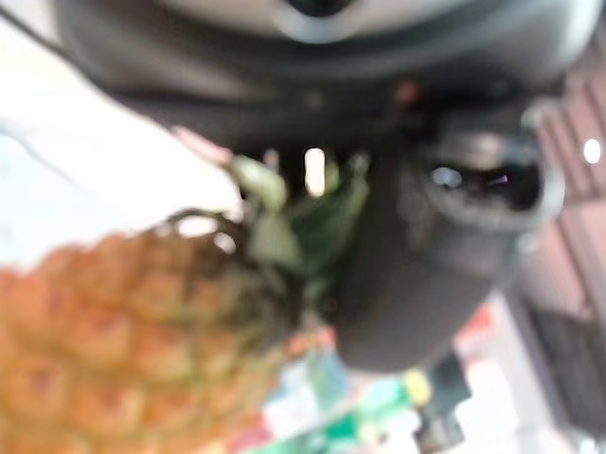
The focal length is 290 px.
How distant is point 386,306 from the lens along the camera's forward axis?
6.8 cm

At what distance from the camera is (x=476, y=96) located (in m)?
0.051

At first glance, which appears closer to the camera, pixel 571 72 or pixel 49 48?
pixel 571 72

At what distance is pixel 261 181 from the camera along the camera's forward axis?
3.36 inches

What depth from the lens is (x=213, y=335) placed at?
0.088 m

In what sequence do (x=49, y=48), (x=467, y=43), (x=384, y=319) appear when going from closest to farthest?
(x=467, y=43) < (x=384, y=319) < (x=49, y=48)

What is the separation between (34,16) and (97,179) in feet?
0.474

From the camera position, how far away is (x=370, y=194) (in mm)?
67

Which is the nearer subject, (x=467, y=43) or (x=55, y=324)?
(x=467, y=43)

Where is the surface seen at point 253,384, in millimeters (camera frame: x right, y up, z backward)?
(-22, -50, -98)

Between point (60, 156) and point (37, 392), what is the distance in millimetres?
241

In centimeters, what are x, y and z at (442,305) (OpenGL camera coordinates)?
(2.7, -1.4, -6.2)

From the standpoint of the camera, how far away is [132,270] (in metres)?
0.086

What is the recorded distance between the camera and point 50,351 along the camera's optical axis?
0.234 ft

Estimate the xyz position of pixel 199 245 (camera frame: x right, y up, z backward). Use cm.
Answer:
(-4.0, -0.2, -9.8)

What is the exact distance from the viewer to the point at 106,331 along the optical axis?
76 mm

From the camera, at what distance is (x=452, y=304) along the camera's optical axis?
6.1 centimetres

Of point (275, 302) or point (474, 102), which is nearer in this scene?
point (474, 102)

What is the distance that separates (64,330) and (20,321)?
1.1 centimetres

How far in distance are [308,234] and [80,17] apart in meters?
0.068

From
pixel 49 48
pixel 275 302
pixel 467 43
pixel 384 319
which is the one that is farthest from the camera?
pixel 49 48

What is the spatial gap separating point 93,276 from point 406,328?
0.286 feet
